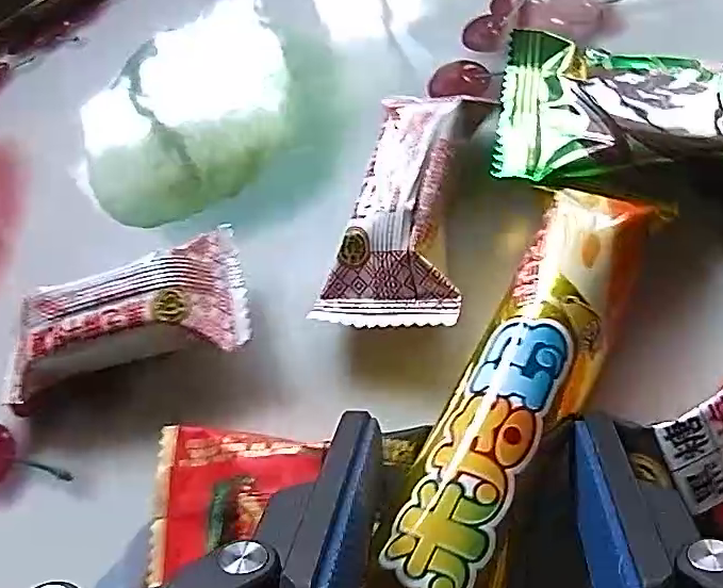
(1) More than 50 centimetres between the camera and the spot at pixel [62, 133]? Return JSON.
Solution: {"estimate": false}
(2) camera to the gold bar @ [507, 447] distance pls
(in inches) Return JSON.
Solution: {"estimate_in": 4.1}
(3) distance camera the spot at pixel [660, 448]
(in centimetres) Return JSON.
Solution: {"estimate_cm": 10.7}
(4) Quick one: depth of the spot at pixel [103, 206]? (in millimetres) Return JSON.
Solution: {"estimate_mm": 189}
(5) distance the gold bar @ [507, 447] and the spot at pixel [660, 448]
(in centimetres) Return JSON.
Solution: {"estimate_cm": 2.9}
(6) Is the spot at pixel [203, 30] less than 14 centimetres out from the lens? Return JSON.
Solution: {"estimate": false}
